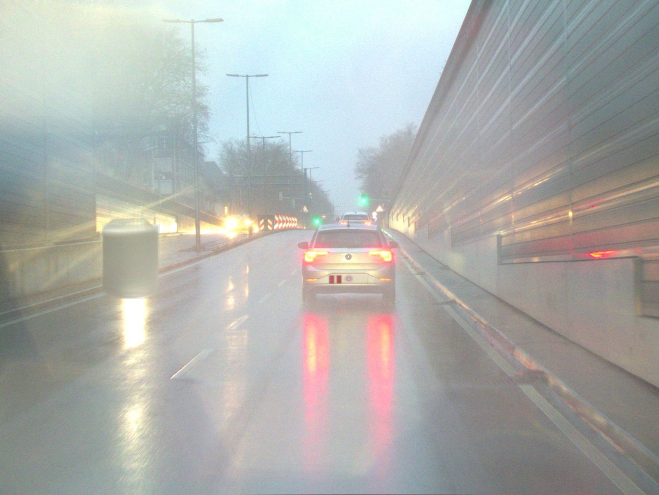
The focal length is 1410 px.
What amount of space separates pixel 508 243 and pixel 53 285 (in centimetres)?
823

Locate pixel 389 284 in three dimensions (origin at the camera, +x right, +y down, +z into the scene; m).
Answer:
(1.05, 0.65, 24.79)

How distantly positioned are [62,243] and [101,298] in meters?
1.47

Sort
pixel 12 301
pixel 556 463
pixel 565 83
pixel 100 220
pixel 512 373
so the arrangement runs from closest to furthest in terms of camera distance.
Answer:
1. pixel 556 463
2. pixel 512 373
3. pixel 565 83
4. pixel 12 301
5. pixel 100 220

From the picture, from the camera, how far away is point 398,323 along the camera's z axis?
2475 cm

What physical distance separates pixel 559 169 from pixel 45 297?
10.9 m

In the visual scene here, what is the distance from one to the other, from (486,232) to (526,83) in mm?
8522

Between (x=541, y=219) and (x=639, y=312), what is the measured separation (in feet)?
24.7

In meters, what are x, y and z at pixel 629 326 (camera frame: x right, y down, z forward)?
(2.73, 0.71, 12.81)

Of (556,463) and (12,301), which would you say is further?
(12,301)

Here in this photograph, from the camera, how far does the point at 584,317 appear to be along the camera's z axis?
615 inches

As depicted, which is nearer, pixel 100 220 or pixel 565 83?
pixel 565 83

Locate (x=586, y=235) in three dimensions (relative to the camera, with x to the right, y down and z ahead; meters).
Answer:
(2.84, -0.13, 15.55)

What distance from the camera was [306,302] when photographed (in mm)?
24698

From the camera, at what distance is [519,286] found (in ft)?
73.5

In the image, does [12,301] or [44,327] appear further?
[44,327]

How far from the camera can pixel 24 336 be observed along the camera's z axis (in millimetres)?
23608

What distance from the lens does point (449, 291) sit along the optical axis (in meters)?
29.2

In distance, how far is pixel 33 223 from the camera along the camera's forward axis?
2497 cm

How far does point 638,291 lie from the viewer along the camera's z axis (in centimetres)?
1240

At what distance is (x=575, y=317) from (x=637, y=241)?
149 inches

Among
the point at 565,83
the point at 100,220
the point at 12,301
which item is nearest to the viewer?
the point at 565,83

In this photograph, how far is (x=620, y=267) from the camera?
43.5 feet
